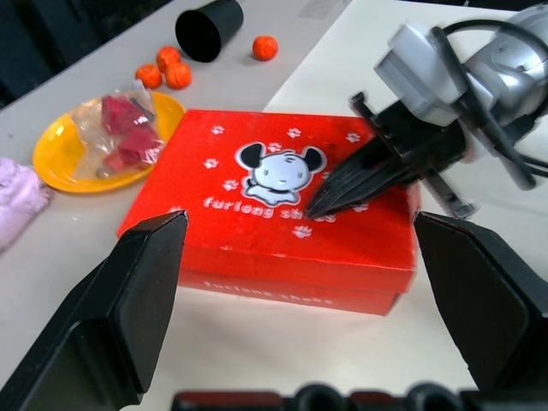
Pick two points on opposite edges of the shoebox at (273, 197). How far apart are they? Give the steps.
Physical size ≈ 16.7 cm
Edges: (260, 297), (285, 114)
Size in pixels = √((285 − 260)² + (297 − 114)²) = 185 px
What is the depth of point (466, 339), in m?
0.075
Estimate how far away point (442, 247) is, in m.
0.087
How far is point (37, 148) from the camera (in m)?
0.409
